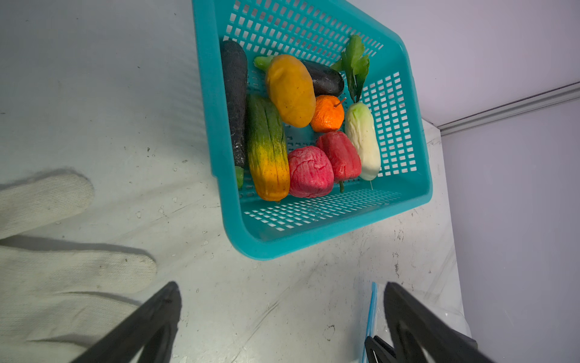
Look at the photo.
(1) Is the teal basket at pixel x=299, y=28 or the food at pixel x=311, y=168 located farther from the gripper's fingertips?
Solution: teal basket
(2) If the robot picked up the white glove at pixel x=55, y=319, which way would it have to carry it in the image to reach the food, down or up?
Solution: up
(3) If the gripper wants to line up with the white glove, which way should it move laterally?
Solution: left
